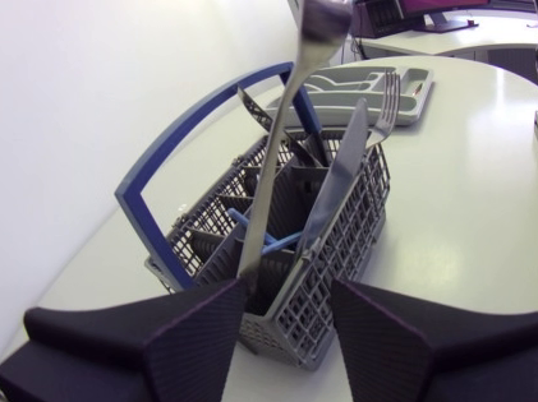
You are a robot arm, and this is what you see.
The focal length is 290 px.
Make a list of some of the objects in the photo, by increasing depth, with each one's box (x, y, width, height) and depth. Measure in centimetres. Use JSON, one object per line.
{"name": "metal spoon", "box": [238, 0, 115, 292], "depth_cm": 8.3}
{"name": "gray cutlery basket", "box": [166, 130, 224, 240], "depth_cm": 17.7}
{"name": "metal fork", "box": [365, 70, 35, 79], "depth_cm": 23.4}
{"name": "gray cutlery tray", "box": [265, 66, 168, 62], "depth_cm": 60.3}

